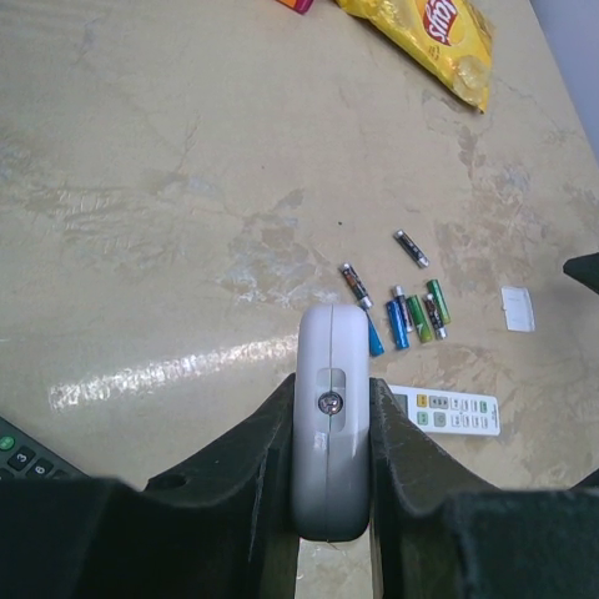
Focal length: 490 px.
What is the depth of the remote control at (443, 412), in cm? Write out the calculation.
Physical size: about 3.3 cm
Edges: (442, 432), (446, 392)
Apparent size = sqrt((446 - 442)^2 + (432 - 392)^2) = 40 px
Distance from the camera = focal length * physical size / apparent size = 490 * 3.3 / 40 = 40.4 cm
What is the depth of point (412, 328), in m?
0.43
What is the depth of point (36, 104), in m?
0.32
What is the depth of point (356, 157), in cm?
46.4
